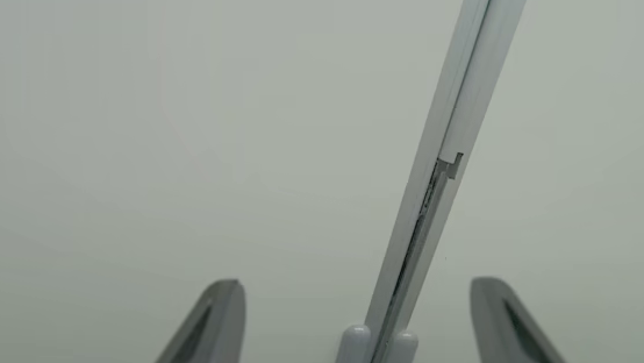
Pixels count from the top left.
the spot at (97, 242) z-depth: 678 millimetres
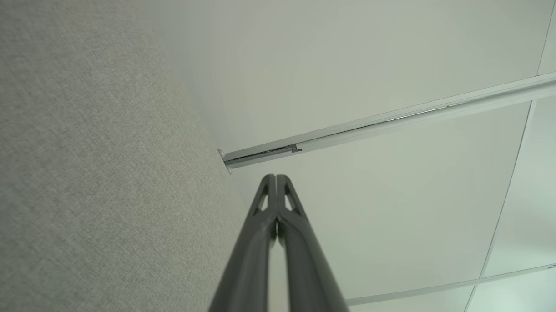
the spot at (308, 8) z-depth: 586 millimetres
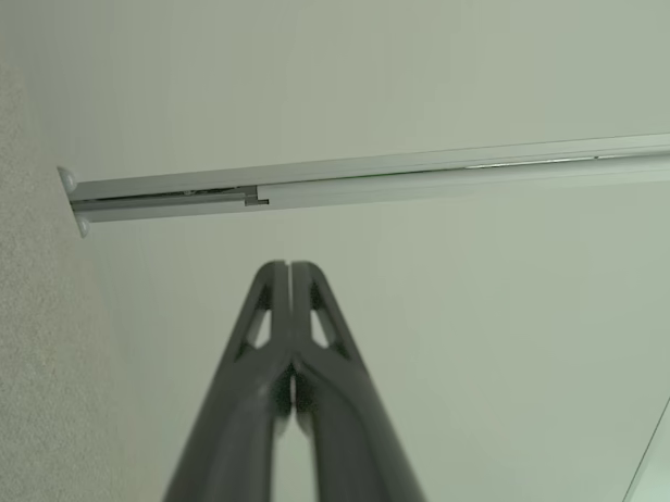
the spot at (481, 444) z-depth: 1129 millimetres
